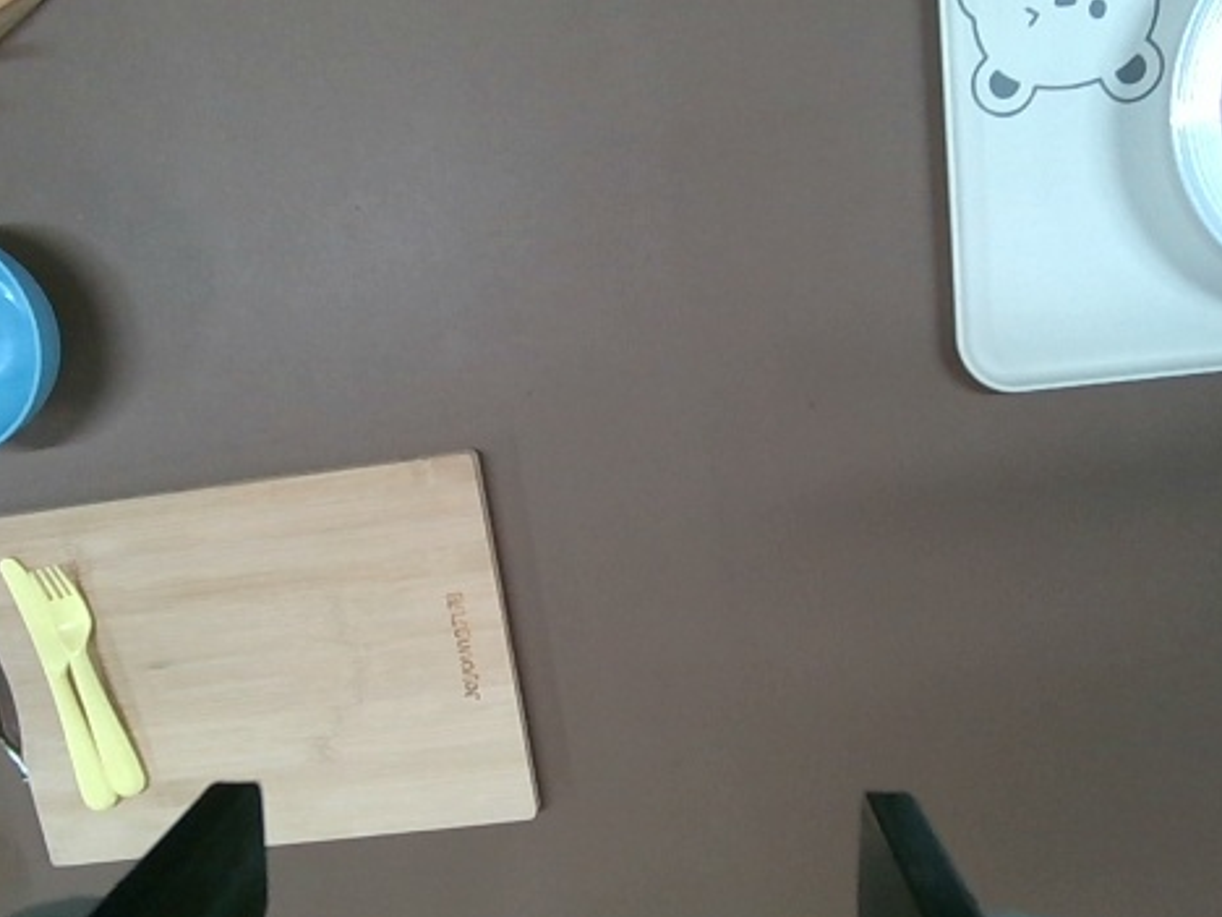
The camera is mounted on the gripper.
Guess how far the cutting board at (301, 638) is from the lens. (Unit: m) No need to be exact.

approx. 0.63 meters

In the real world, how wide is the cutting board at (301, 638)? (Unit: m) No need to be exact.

approx. 0.33 meters

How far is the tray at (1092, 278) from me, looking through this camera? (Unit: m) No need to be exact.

approx. 0.57 meters

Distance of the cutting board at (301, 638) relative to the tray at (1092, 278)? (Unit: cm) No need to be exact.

approx. 52 centimeters

